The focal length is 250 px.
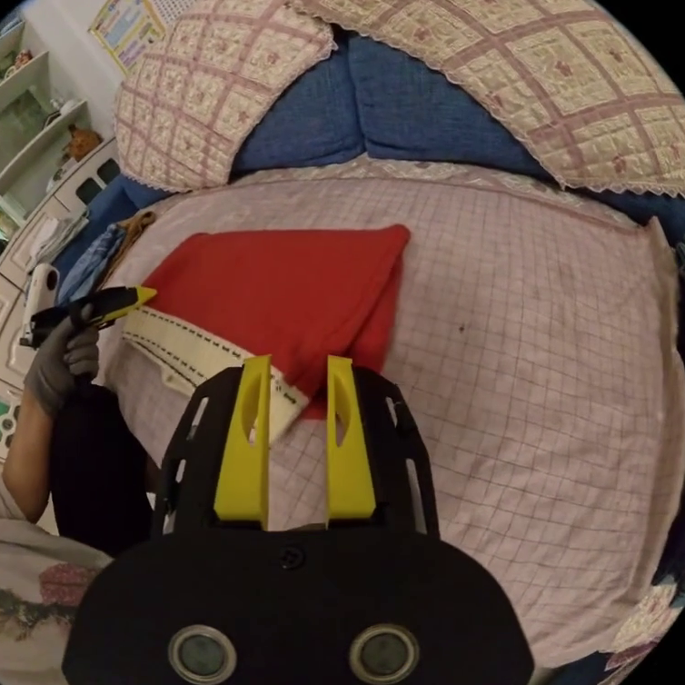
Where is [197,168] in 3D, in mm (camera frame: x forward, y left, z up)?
(613, 434, 561)

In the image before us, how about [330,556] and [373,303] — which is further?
[373,303]

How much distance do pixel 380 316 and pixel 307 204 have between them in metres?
0.32

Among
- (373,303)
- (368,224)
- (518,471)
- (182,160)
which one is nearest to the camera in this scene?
(518,471)

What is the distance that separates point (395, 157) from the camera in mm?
491

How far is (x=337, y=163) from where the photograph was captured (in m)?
0.55

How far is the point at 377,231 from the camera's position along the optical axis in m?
0.36

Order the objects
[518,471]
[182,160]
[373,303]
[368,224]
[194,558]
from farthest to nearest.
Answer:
[182,160]
[368,224]
[373,303]
[518,471]
[194,558]

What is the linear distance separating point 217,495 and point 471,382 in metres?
0.25

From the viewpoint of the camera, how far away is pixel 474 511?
18.5 centimetres

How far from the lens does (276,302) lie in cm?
31.8

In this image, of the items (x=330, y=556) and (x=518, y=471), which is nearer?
(x=330, y=556)

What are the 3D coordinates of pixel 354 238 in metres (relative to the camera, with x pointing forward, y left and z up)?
(0.354, -0.020, 0.150)

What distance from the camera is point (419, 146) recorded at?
42.5 cm

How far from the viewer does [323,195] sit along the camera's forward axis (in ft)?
1.54

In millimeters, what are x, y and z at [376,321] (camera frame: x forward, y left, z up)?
(281, -38, 24)

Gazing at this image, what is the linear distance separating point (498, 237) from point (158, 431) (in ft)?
1.91

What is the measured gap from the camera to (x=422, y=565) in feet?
0.14

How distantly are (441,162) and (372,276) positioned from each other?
15.42 inches

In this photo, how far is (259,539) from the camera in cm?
4.3

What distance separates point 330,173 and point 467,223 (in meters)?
0.36

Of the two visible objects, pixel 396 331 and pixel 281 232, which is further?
pixel 281 232
